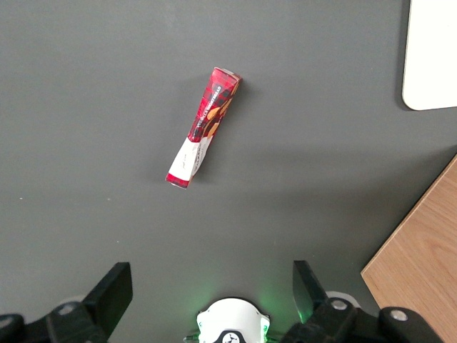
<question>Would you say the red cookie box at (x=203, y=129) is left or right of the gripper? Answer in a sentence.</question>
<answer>In the photo, the red cookie box at (x=203, y=129) is found to the left of the gripper.</answer>
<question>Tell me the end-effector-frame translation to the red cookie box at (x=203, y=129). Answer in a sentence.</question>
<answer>Move 1.2 inches to the left, 3.0 inches up and 11.8 inches forward.</answer>
